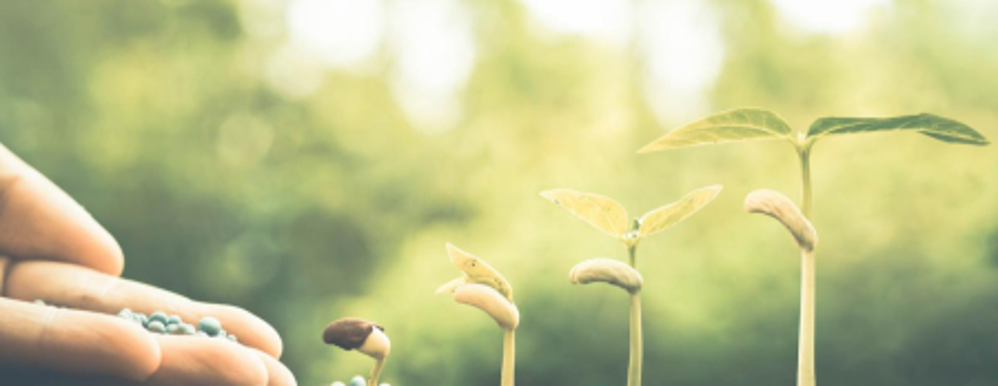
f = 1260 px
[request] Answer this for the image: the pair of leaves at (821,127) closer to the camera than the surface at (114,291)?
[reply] Yes.
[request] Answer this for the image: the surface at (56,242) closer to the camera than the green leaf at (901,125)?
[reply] No.
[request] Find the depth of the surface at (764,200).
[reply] About 26.1 cm.
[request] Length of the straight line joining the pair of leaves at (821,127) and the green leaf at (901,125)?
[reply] About 1.7 cm.
